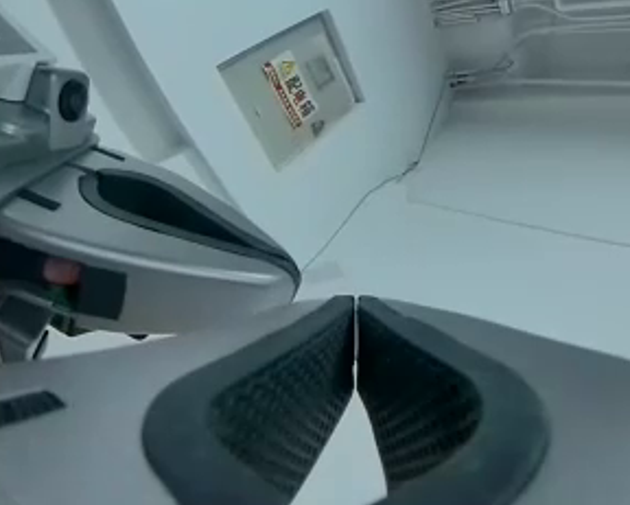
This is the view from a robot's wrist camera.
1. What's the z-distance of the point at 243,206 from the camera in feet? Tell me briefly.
Somewhere near 4.0 ft.
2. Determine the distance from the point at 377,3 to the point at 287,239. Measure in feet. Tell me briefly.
About 4.0 ft.
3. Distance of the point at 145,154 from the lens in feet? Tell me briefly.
Maybe 3.4 ft.
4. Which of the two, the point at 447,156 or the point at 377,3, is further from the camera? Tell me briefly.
The point at 447,156 is further.
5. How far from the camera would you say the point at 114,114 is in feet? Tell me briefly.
3.0 ft or so.
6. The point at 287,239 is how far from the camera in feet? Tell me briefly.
The depth is 4.6 ft.
